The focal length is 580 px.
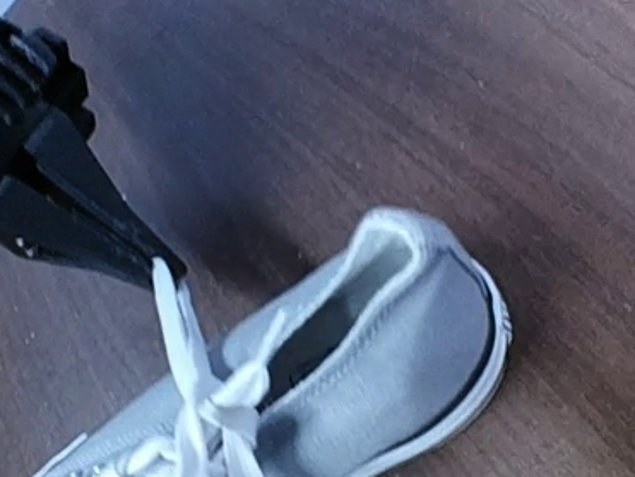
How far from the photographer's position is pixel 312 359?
160 mm

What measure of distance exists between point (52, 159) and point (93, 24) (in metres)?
0.26

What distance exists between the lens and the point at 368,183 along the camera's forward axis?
0.23 metres

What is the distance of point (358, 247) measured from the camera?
142mm

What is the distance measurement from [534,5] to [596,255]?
115 millimetres

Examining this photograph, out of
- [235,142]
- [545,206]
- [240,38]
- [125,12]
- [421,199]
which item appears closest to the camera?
[545,206]

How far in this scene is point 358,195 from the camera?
23.3cm

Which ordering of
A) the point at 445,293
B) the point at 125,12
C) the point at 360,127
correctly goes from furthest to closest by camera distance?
the point at 125,12 > the point at 360,127 > the point at 445,293

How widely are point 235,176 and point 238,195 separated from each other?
1.1 cm

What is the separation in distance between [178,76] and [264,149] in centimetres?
9.2

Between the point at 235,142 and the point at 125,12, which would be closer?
the point at 235,142

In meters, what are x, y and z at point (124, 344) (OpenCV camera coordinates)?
(-0.091, 0.051, 0.263)

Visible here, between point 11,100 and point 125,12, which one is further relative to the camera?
point 125,12

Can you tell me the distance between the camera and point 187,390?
0.509ft

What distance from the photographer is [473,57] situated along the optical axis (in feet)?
0.76

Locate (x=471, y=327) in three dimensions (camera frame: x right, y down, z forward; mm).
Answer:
(42, 24, 155)

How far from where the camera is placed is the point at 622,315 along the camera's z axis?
17.1cm

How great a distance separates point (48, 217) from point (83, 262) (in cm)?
3.6

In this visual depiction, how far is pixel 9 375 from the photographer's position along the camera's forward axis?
0.30 meters

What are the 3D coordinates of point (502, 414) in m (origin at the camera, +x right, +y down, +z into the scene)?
(0.061, 0.057, 0.178)

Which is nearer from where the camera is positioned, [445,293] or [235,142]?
[445,293]

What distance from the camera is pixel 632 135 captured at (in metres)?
0.19

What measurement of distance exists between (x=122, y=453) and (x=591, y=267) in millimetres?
167
